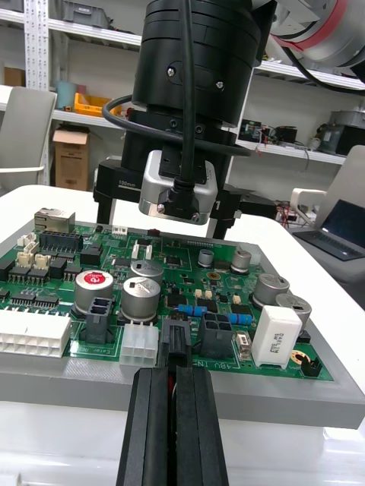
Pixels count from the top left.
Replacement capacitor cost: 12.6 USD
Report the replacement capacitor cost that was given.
12.6 USD
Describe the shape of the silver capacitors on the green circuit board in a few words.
Short, upright cylinders
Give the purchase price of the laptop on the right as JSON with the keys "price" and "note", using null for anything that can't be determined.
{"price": null, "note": "The photo doesn't show what the laptop cost."}
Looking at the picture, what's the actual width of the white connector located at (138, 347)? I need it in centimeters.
About 1.4cm.
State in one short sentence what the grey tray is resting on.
The grey tray is resting on a white table.
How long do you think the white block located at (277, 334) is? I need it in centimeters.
About 2.6cm.
